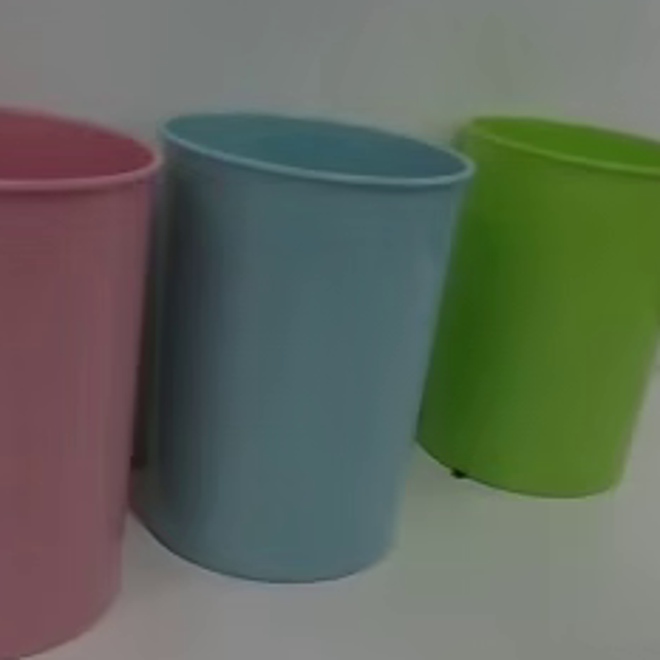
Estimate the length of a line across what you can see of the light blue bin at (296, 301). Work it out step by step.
Real size ≈ 26.6 cm
Opposite edges: (273, 580), (318, 124)
Size in the image = sqrt((318 - 273)^2 + (580 - 124)^2) = 458 px
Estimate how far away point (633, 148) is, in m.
0.786
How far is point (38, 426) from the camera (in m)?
0.469
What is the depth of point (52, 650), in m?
0.524
